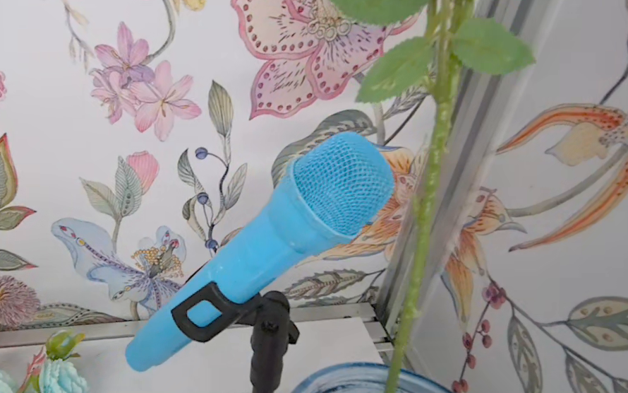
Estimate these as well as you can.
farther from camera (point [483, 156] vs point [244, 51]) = point [483, 156]
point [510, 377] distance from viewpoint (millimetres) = 484
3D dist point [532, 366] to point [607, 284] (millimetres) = 96
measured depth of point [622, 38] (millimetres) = 400
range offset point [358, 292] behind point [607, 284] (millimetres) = 212
